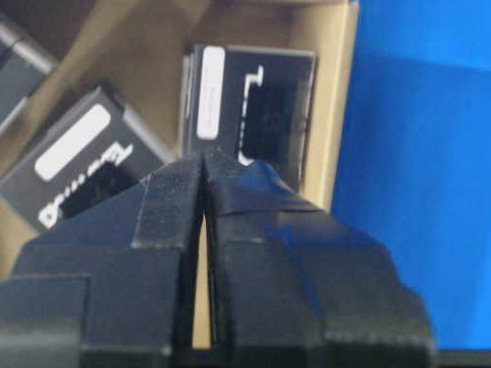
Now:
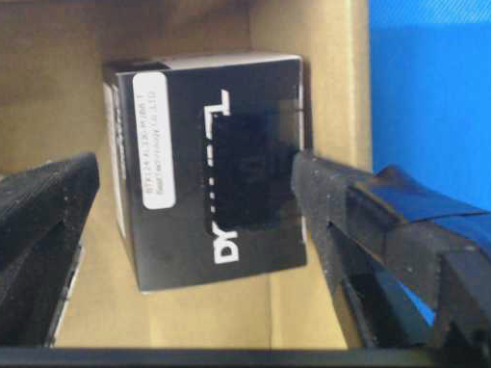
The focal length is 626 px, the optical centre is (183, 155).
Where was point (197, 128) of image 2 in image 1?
[239, 89]
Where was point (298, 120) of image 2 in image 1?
[307, 96]
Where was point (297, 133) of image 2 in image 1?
[305, 104]
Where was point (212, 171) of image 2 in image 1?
[244, 119]
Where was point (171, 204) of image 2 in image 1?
[215, 135]
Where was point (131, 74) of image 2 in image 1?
[204, 46]
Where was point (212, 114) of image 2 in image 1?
[250, 81]
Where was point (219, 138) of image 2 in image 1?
[252, 98]
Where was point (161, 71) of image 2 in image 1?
[223, 48]
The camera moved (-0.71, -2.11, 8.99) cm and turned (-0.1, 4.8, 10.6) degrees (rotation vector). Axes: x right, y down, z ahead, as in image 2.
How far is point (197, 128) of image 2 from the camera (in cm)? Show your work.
In image 1: (239, 89)
Lens distortion: small
Without the rotation = (239, 89) rotated by (0.1, -4.8, -10.6) degrees = (174, 84)
Parallax in y = 84 − 128 = -44 px
Pixels from centre = 84 − 155 = -71 px
Depth = (focal length × move down − pixels from centre × move ahead) / parallax = (626 × (-2.11) − (-71) × 8.99) / (-44) = (-1320.86 − (-638.29)) / (-44) = -682.57 / (-44) = 15.5 cm
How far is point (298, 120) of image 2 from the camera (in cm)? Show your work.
In image 1: (307, 96)
Lens distortion: small
Without the rotation = (307, 96) rotated by (0.1, -4.8, -10.6) degrees = (241, 79)
Parallax in x = 241 − 298 = -57 px
Pixels from centre = 241 − 183 = 58 px
Depth = (focal length × move right − pixels from centre × move ahead) / parallax = (626 × (-0.71) − 58 × 8.99) / (-57) = (-444.46 − 521.42) / (-57) = -965.88 / (-57) = 16.9 cm
